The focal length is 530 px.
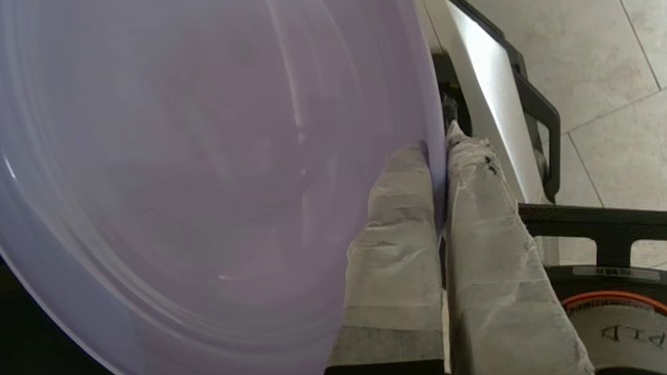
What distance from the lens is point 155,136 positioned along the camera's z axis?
8.10 inches

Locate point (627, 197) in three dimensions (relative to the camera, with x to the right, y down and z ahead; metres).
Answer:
(0.581, 0.020, 0.992)

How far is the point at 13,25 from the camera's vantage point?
192 millimetres

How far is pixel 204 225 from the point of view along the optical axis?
208 millimetres

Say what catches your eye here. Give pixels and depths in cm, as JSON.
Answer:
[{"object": "lilac plate", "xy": [162, 132], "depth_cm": 20.4}]

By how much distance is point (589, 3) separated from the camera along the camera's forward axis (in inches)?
35.73

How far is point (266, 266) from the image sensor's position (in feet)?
0.654

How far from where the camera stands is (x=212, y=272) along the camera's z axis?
0.208 meters

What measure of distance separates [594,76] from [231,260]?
939 millimetres

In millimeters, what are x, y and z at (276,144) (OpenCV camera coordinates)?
(-19, -14, 185)

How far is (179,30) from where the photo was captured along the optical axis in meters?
0.185

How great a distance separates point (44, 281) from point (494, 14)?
95.2 cm

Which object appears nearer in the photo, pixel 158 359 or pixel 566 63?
pixel 158 359

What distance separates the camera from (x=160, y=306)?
21.1 centimetres

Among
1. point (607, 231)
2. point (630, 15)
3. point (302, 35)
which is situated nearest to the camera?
point (302, 35)

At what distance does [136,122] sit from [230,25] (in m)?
0.057

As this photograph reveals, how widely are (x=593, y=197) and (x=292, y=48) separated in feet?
3.324

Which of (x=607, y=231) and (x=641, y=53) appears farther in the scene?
(x=641, y=53)
